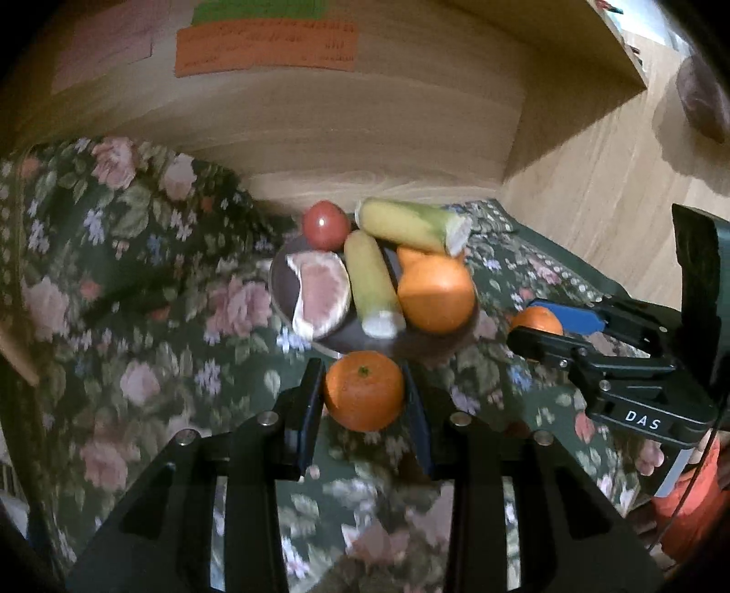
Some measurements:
the mandarin near x=364, y=391-the peeled pomelo wedge near x=322, y=297 closer to camera	The mandarin.
the dark floral tablecloth near x=137, y=283 range from camera	0.18 m.
distance from camera to pixel x=299, y=252	0.26 m.
distance from camera to the red tomato near x=324, y=225	0.26 m.
pixel x=508, y=72 compared to pixel x=156, y=356, nearer	Pixel x=156, y=356.
pixel x=144, y=192-pixel x=291, y=117 closer to camera	Pixel x=144, y=192.
camera range gap pixel x=591, y=253 over pixel x=404, y=492	0.19 m.
